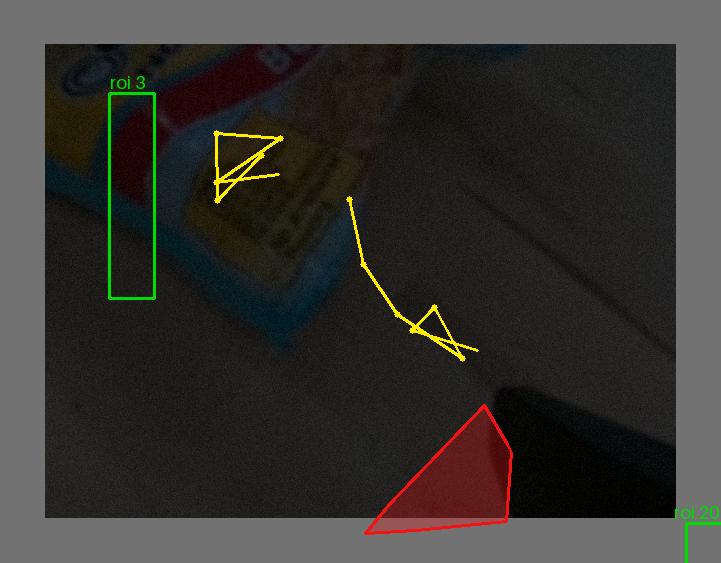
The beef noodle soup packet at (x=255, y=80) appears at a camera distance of 20 cm.
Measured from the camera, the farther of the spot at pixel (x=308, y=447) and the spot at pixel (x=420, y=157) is the spot at pixel (x=420, y=157).
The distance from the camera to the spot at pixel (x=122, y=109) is 20 cm.
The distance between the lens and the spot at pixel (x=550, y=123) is 27 cm.
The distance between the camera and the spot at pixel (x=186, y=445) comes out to 20 cm.
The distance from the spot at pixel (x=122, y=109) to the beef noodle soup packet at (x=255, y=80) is 4 cm.
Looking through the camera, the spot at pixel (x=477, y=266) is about 24 cm away.
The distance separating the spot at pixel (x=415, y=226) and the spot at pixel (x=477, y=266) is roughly 2 cm.
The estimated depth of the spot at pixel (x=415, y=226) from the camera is 24 cm.
